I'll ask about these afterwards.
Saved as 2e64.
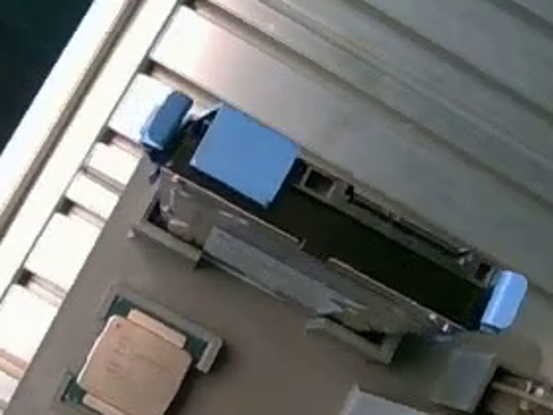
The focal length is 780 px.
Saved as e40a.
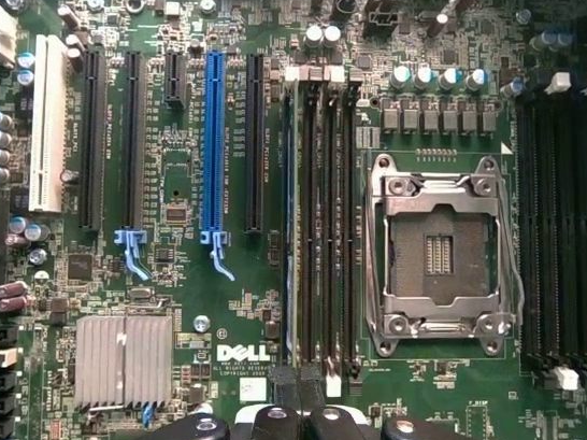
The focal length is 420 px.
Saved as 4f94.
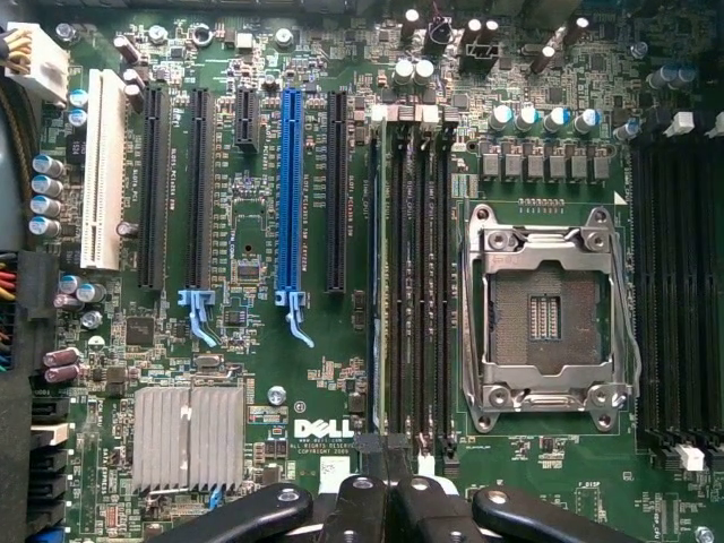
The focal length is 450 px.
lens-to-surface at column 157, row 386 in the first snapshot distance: 0.34 metres
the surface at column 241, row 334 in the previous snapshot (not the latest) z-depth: 0.21 metres
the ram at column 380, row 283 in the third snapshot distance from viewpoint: 0.19 metres
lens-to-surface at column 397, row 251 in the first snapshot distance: 0.23 metres
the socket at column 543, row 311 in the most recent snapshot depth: 0.20 metres
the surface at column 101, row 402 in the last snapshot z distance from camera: 0.20 metres
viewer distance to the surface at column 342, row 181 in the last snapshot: 0.20 metres
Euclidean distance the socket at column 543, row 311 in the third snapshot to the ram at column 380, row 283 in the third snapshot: 0.08 metres
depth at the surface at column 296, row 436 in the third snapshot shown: 0.20 metres
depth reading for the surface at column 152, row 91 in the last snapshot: 0.19 metres
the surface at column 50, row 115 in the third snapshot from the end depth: 0.38 metres
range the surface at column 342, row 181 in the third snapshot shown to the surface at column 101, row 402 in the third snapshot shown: 0.15 metres
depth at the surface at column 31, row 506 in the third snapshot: 0.19 metres
